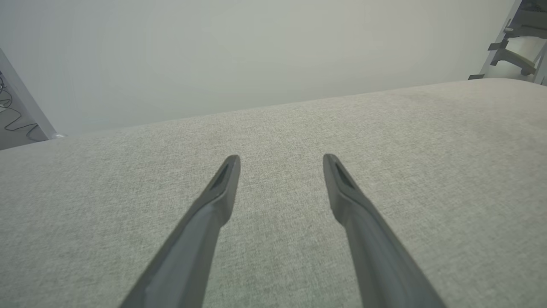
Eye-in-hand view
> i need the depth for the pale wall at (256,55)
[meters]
0.422 m.
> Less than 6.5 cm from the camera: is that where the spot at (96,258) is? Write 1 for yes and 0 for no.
0
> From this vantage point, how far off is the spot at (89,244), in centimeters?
11.6 cm.
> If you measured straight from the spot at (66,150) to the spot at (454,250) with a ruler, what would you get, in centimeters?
32.5 cm.
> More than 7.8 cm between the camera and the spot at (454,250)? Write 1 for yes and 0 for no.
1
